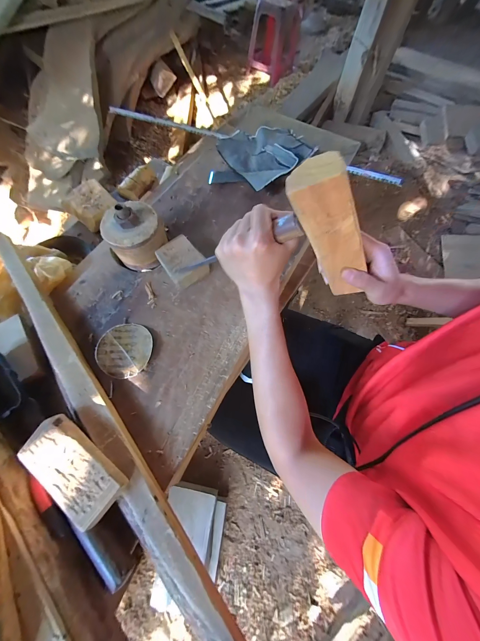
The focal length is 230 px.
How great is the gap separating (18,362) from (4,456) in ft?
0.441

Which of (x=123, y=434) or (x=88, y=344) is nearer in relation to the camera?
(x=123, y=434)

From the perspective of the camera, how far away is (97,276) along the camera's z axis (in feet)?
1.498

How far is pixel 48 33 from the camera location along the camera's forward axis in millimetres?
1435

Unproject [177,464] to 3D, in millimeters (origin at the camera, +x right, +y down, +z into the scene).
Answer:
(-92, 209, 346)

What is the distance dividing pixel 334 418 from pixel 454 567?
0.316 metres

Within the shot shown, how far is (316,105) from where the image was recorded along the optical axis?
5.562ft

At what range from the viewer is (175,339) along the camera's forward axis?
41.0 centimetres

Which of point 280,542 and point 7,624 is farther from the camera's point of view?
point 280,542

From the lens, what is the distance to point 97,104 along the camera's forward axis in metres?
1.456

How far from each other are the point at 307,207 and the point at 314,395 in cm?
50.6

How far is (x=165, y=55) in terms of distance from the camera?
1723 mm

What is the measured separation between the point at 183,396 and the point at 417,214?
71.91 inches

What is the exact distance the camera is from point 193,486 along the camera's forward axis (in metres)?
0.904

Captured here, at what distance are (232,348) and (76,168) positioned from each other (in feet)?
5.184

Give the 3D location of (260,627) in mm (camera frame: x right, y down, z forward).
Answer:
(70, 1097, 865)

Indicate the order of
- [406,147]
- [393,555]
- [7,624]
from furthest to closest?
[406,147] > [7,624] > [393,555]

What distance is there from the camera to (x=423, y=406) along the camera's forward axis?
0.284 meters

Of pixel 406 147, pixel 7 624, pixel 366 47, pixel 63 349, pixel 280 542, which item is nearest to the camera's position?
pixel 7 624

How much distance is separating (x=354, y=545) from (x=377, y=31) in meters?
2.310

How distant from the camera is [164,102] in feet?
6.123

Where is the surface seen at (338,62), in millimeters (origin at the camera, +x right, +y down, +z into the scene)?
(727, -1915, 1706)

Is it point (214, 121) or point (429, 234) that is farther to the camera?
point (214, 121)
